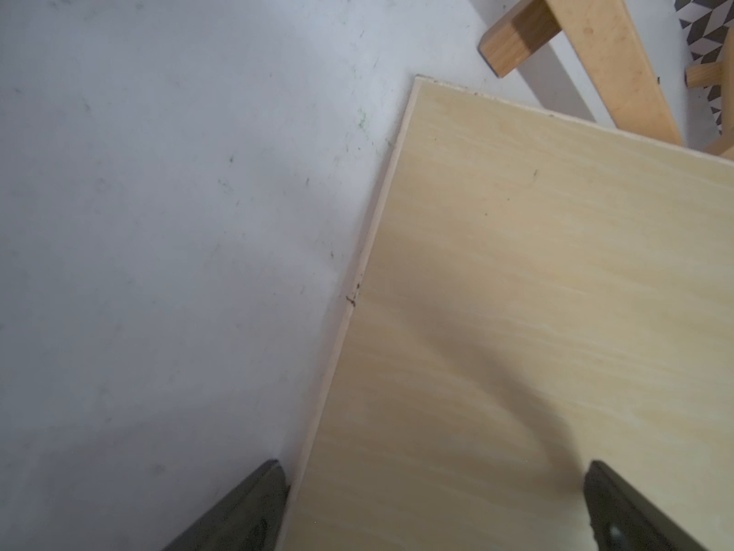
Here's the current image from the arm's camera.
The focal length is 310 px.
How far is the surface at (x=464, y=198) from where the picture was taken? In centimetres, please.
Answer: 11.6 centimetres
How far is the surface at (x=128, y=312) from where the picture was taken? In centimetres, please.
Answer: 8.9 centimetres
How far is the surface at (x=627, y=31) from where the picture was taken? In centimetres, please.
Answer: 11.6 centimetres
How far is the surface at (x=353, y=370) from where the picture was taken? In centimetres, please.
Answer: 10.4 centimetres
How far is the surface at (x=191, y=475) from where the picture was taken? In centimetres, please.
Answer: 9.3 centimetres
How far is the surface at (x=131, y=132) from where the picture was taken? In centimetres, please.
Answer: 9.3 centimetres
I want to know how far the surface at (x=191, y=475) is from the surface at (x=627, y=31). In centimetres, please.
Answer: 21.5 centimetres
